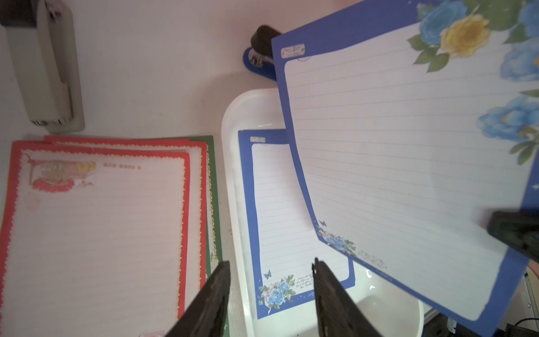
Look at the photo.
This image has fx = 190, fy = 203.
**Give the depth of the red-bordered sheet at (92,268) relative to the camera. (Unit: centimeters)**
roughly 21.0 cm

**Is the red-bordered sheet at (92,268) located at the right of the gripper, in this picture? Write 1 for yes and 0 for no.**
0

